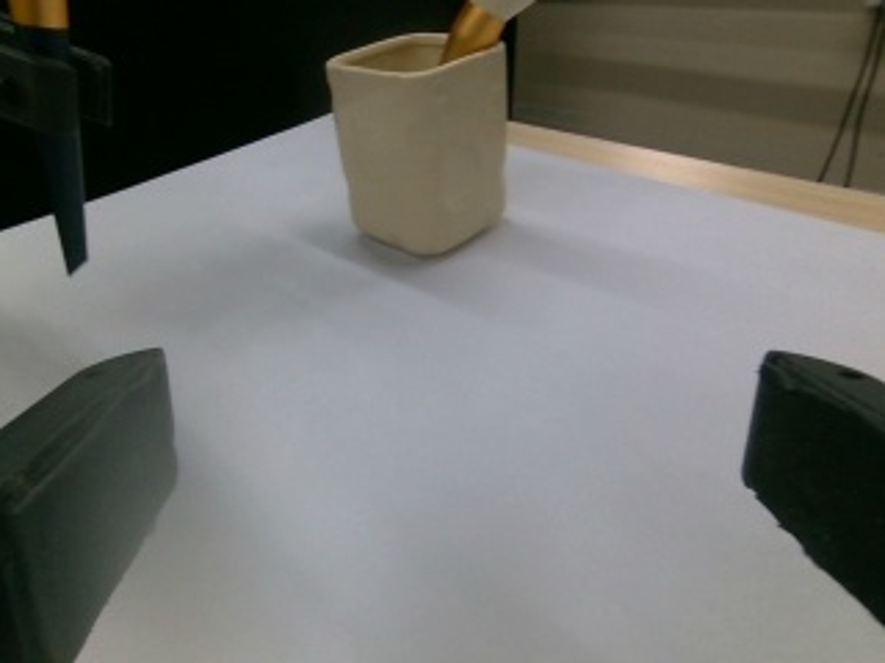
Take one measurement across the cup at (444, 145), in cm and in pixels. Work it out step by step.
Physical size ≈ 9.6 cm
Endpoints: (338, 145), (504, 145)
Apparent size = 504 - 338 = 166 px
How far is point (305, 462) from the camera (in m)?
0.242
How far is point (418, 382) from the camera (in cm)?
27.4
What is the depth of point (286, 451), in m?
0.248
